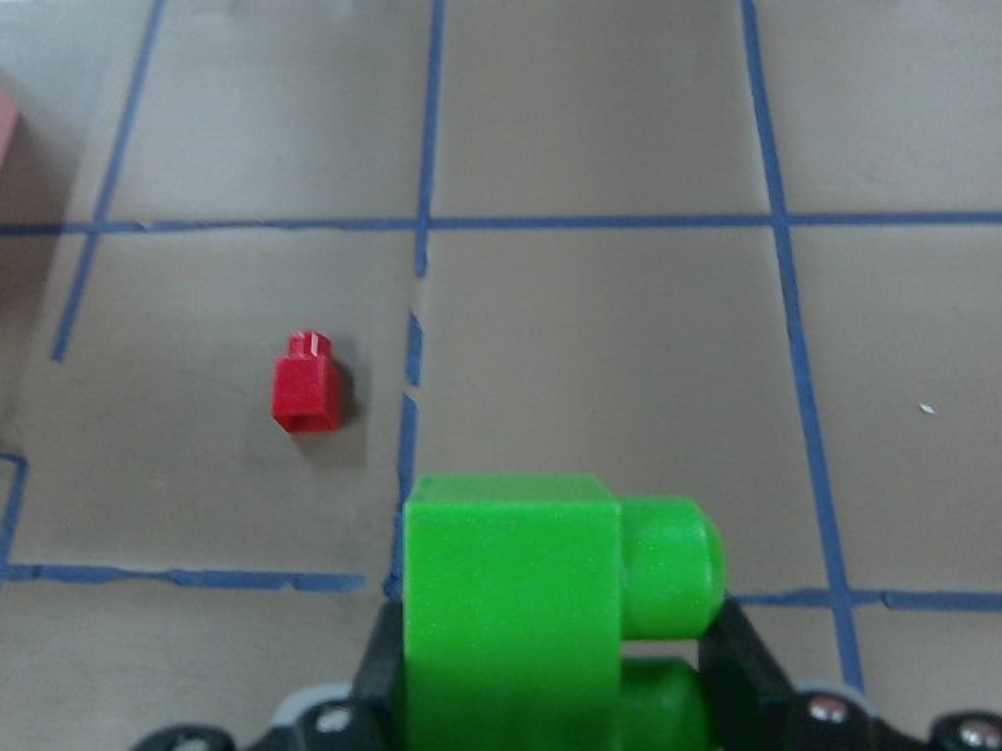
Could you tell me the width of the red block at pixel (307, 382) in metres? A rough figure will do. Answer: 0.04m.
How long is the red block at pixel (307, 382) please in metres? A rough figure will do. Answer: 0.06m.
